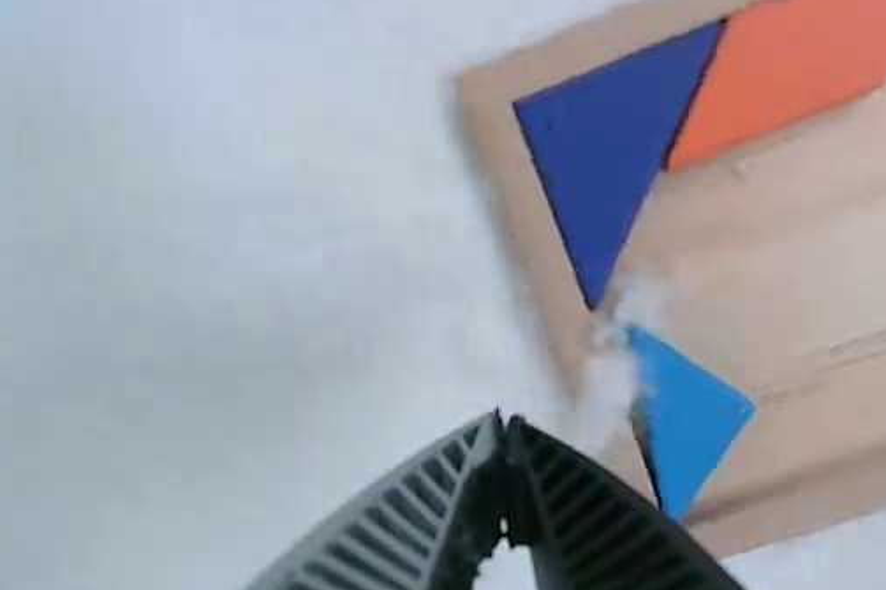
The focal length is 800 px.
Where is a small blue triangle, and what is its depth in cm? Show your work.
Position in the image: (601, 131)
Opposite edges: (519, 102), (660, 166)
Span in pixels = √((660 − 519)² + (166 − 102)²) = 155 px
Real span ≈ 3.2 cm
Depth = focal length × real span ÷ span in pixels = 800 × 3.2 ÷ 155 = 16.5 cm
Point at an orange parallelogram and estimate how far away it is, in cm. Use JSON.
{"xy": [804, 51], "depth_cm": 16.0}
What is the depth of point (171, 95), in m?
0.174
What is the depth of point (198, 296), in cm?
18.0
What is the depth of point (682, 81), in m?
0.161
